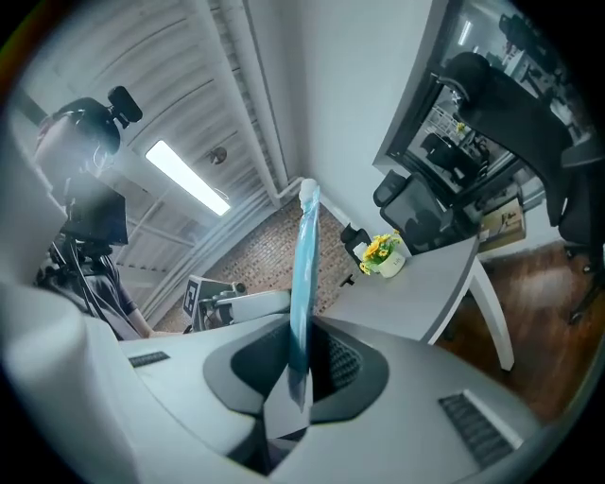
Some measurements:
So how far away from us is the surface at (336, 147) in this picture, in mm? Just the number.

1425

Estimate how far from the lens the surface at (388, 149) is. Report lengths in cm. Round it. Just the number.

113

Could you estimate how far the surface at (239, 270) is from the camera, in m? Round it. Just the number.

2.33

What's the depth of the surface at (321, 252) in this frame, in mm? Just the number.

2338

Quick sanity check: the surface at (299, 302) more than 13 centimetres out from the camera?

no

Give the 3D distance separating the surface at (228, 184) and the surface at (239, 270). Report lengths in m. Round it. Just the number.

1.45

